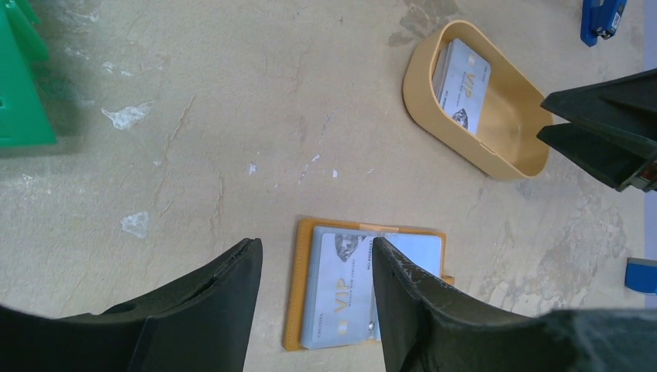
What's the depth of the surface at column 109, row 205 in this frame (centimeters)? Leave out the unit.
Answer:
21
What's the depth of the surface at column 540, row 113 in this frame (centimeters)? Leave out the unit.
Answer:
38
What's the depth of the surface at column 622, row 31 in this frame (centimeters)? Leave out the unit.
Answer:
56
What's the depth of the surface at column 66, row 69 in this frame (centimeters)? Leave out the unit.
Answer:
20
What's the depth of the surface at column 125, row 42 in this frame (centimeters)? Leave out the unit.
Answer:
21
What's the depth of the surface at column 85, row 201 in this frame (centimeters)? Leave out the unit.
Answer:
20
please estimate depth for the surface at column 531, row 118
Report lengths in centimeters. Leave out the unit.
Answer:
39
